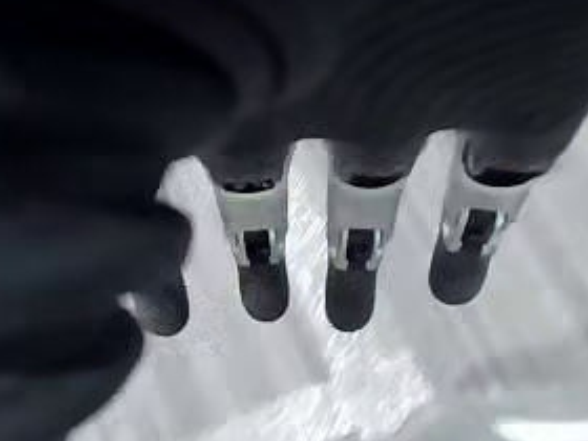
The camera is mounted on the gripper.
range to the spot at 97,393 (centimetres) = 6.8
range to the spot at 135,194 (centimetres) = 6.7
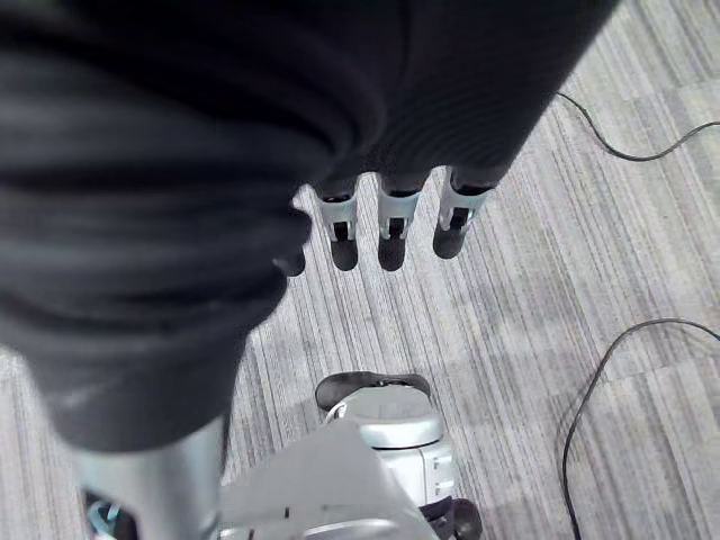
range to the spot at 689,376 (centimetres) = 54.9
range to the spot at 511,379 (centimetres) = 58.3
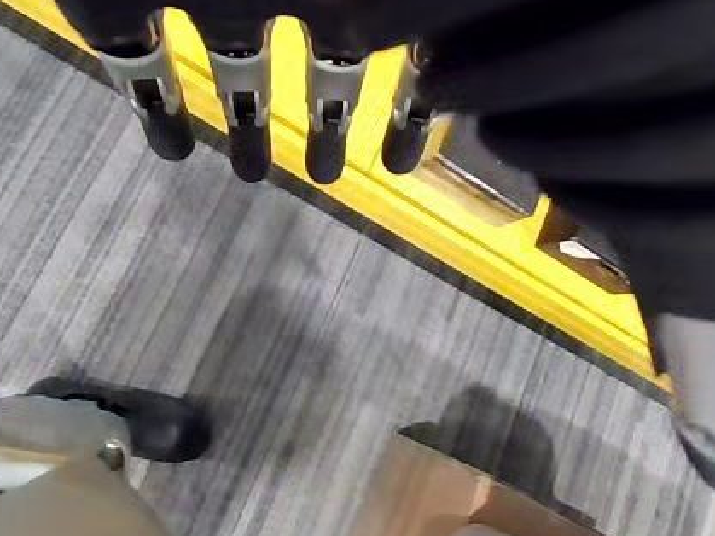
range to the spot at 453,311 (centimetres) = 68.6
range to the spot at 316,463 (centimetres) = 61.3
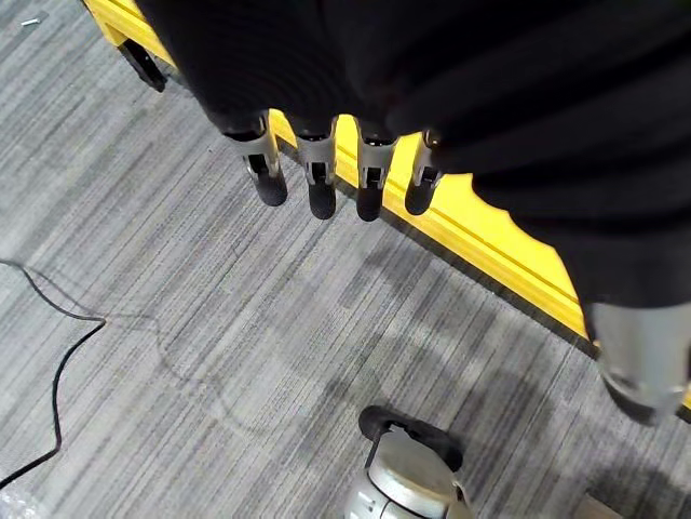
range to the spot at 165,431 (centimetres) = 59.6
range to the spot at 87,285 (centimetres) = 64.2
